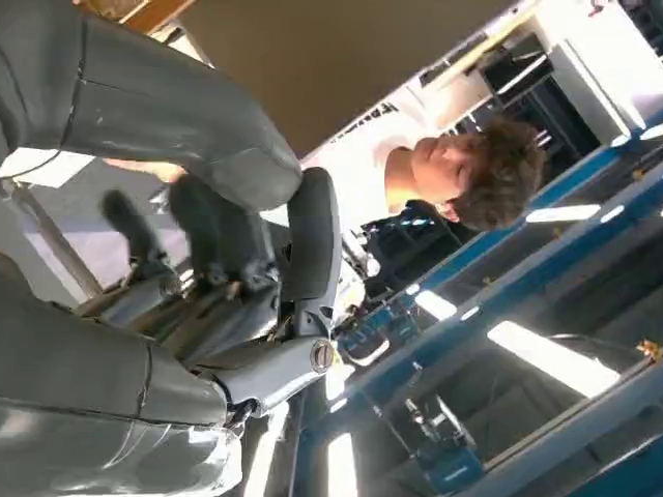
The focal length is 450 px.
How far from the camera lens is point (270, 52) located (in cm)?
38.1

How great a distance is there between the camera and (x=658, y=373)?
2.203 meters

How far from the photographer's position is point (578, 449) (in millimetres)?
2241

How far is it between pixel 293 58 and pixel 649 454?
234.0 cm

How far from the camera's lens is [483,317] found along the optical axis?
4054mm

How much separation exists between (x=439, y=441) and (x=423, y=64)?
2.232 metres

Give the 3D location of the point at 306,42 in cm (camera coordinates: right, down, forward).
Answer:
(-2.2, -17.2, 37.5)

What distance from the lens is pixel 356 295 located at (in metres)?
2.276

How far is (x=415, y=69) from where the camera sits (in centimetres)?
35.4

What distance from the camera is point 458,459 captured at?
218.9cm

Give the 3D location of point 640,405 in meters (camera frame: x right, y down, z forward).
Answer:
(1.443, 0.738, 2.210)

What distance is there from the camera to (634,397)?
221.6cm

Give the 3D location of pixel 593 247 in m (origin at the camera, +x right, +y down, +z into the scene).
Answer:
(2.181, -0.002, 3.935)

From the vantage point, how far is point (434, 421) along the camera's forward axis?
226.3cm
